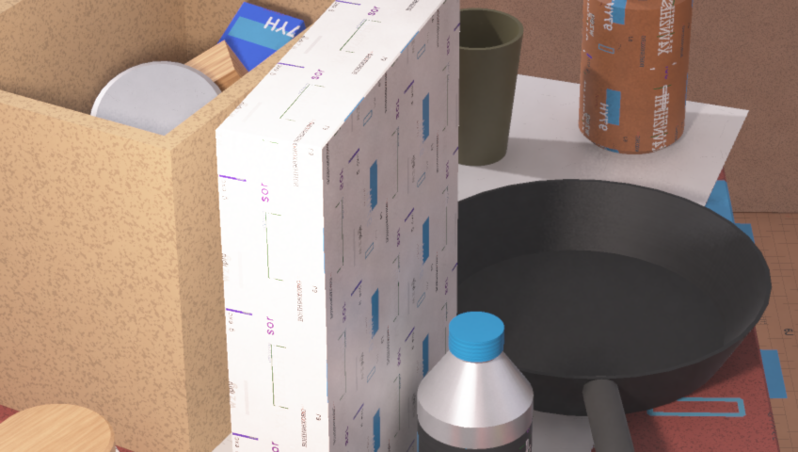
Who's closer to the camera, point (525, 411) or the cup at (486, 83)?
Point (525, 411) sits closer.

Checking: how far is the bottle at (474, 394) from my camera right now?
1.23 meters, roughly.

How far are point (469, 120) and the bottle at (474, 394) from each other?
Roughly 0.45 meters in a straight line.

So how far away from us is the pan at (608, 293) in this picture?
I'd say 1.52 meters.

So which is further, point (40, 385) or point (469, 120)?
Point (469, 120).

Which of these is closer to the viewer: point (343, 178) or point (180, 204)?
point (343, 178)

Estimate how far from the lens point (35, 417) is.
The camera is 1.24 meters from point (35, 417).

